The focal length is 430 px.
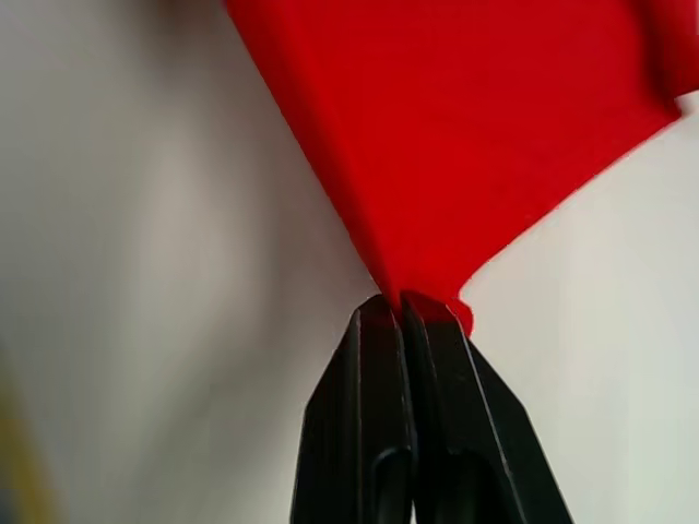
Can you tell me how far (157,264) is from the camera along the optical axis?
10.1cm

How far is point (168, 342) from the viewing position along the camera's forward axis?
3.86 inches

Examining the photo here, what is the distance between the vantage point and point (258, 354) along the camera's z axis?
10.3 centimetres

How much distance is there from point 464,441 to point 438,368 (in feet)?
0.038

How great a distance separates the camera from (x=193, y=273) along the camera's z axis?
4.06 inches

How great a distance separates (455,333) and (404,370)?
12 millimetres

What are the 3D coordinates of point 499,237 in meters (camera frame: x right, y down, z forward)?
(0.047, -0.007, 0.134)

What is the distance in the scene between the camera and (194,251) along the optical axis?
0.341ft

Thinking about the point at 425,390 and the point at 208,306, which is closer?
the point at 425,390

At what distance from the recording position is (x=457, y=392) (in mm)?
63

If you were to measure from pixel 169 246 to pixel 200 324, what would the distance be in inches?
0.80

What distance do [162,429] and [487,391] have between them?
70mm

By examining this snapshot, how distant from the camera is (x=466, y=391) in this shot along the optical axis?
0.208 feet

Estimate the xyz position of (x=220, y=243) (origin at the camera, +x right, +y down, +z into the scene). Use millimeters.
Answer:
(-32, -4, 106)

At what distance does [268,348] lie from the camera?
104 millimetres

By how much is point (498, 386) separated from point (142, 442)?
0.247 feet

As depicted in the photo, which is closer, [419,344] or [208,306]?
[419,344]

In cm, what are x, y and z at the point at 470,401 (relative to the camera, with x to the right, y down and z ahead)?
(1.8, 2.1, 6.2)

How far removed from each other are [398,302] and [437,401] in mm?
31

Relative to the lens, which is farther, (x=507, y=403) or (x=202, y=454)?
(x=202, y=454)

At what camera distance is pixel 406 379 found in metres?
0.066
